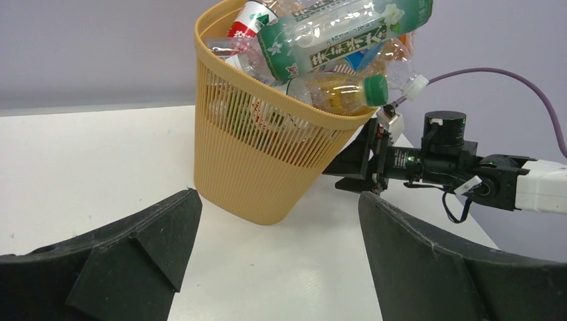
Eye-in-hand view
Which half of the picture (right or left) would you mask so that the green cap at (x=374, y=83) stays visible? Left
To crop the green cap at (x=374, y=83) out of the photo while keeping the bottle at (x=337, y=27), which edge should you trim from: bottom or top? Bottom
